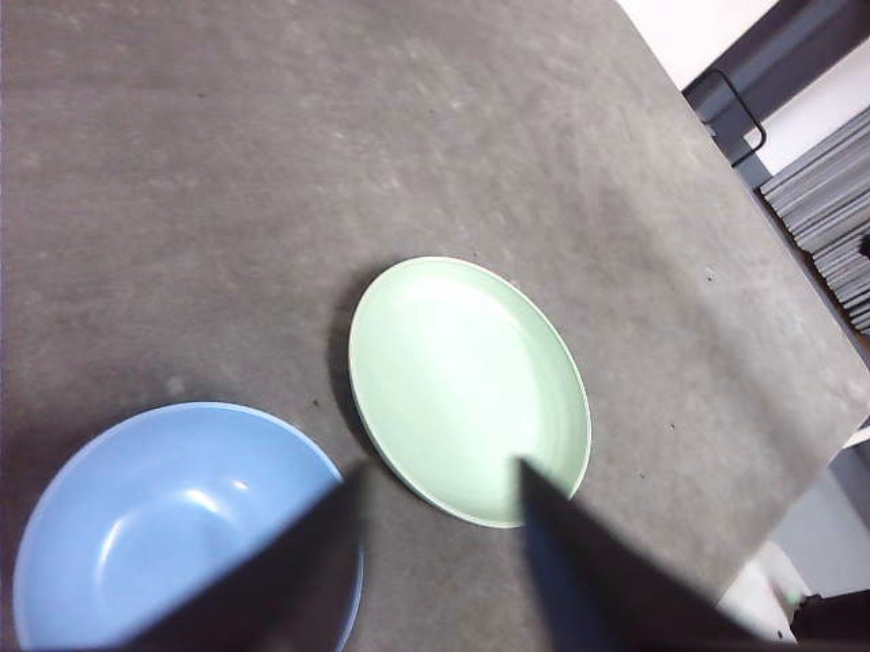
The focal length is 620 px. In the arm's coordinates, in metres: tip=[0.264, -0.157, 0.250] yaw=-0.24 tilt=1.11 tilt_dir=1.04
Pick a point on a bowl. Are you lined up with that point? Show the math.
Bowl: at (165, 530)
Where the gripper would land if it went straight down: below the picture
Error right in the picture ≈ -0.030 m
Error up in the picture ≈ 0.054 m
Picture right, in the arm's axes = (cos(yaw), sin(yaw)) = (cos(-0.24), sin(-0.24)) = (0.971, -0.238)
Picture up, in the arm's axes = (-sin(yaw), cos(yaw)) = (0.238, 0.971)
Move = error right · picture right + error up · picture up = -0.030 · (0.971, -0.238) + 0.054 · (0.238, 0.971) = (-0.016, 0.060) m
New position = tip + move = (0.264, -0.157) + (-0.016, 0.060) = (0.248, -0.097) m
Distance to move = √((-0.016)² + 0.060²) = 0.062 m
Lined up (within 0.02 m)? 0.062 ≥ 0.02, so no
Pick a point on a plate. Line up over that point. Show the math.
Plate: at (462, 382)
Where the gripper would land if it went straight down: below the picture
Error right in the picture ≈ 0.135 m
Error up in the picture ≈ 0.189 m
Picture right, in the arm's axes = (cos(yaw), sin(yaw)) = (cos(-0.24), sin(-0.24)) = (0.971, -0.238)
Picture up, in the arm's axes = (-sin(yaw), cos(yaw)) = (0.238, 0.971)
Move = error right · picture right + error up · picture up = 0.135 · (0.971, -0.238) + 0.189 · (0.238, 0.971) = (0.176, 0.151) m
New position = tip + move = (0.264, -0.157) + (0.176, 0.151) = (0.440, -0.006) m
Distance to move = √(0.176² + 0.151²) = 0.232 m
Already lined up (within 0.02 m)? 0.232 ≥ 0.02, so no
